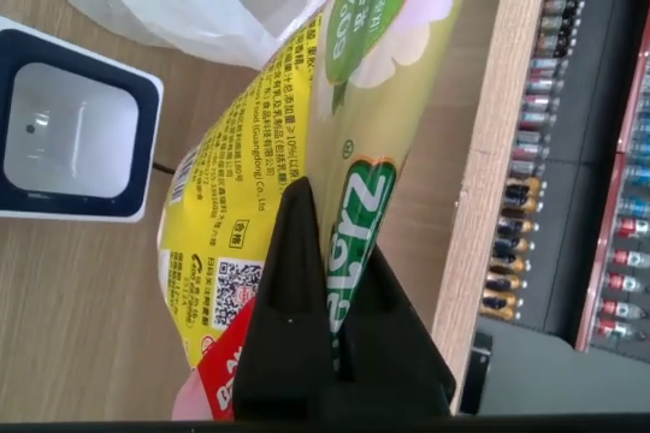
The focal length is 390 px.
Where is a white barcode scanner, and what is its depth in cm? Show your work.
Pixel: (28, 116)
Edges: (22, 217), (30, 28)
Size in the image = sqrt((30 - 22)**2 + (217 - 28)**2) = 189 px
Real size ~ 9.0 cm
Depth = focal length * real size / size in the image = 390 * 9.0 / 189 = 18.6 cm
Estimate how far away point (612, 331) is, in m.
1.742
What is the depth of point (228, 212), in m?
0.126
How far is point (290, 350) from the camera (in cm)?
7.2
